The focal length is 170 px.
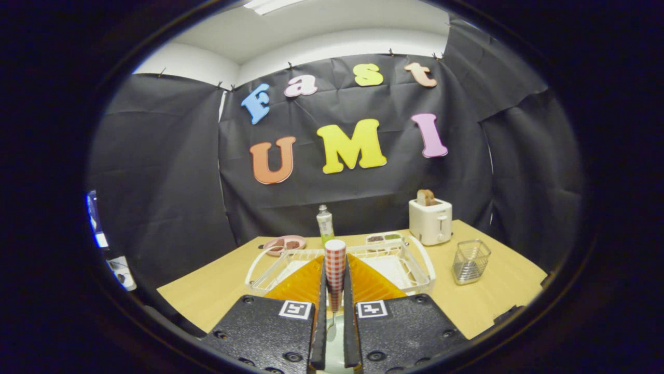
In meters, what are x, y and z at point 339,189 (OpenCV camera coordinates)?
(0.012, -0.011, 0.915)

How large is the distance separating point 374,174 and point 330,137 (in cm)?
34.6

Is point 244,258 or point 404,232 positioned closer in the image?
point 244,258

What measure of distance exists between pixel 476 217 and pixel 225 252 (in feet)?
5.613

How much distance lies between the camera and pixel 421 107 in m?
0.817

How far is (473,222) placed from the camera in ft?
2.576

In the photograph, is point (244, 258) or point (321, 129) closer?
point (244, 258)

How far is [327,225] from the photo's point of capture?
663mm

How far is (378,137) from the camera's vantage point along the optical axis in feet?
2.874

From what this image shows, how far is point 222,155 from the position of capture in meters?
1.004

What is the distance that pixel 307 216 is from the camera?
945 millimetres

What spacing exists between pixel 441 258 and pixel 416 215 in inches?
10.13

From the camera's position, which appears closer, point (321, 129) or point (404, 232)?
point (404, 232)

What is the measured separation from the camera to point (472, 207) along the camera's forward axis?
78.3 centimetres

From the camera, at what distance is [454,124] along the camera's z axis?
2.536 feet

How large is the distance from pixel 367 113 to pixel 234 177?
985 mm

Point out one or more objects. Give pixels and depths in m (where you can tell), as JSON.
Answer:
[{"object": "toaster", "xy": [430, 221], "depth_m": 0.520}, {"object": "white dish rack", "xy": [423, 265]}, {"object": "wire basket", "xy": [470, 261]}, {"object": "pale plate", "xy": [336, 347]}]

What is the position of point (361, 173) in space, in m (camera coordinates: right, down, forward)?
(0.135, -0.108, 0.897)
